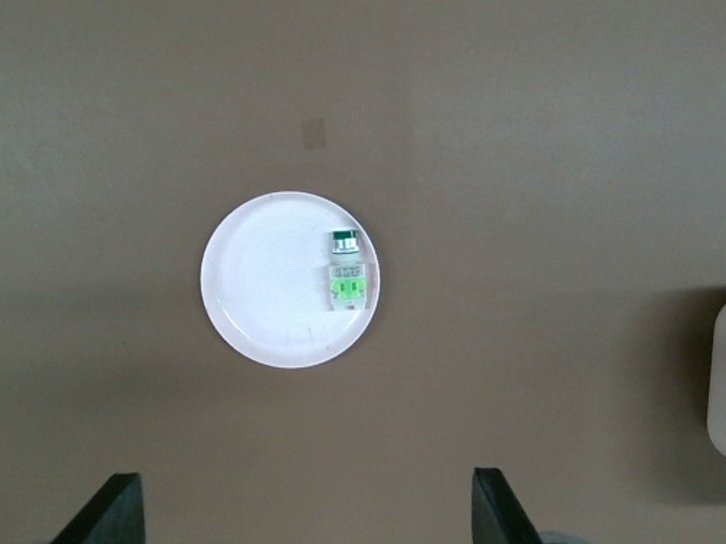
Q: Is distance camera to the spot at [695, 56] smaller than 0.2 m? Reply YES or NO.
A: NO
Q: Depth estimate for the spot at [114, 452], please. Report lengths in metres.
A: 0.60 m
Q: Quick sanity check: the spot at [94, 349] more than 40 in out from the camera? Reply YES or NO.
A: NO
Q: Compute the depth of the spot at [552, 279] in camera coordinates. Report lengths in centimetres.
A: 61 cm
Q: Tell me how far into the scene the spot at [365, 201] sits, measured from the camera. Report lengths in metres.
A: 0.58 m
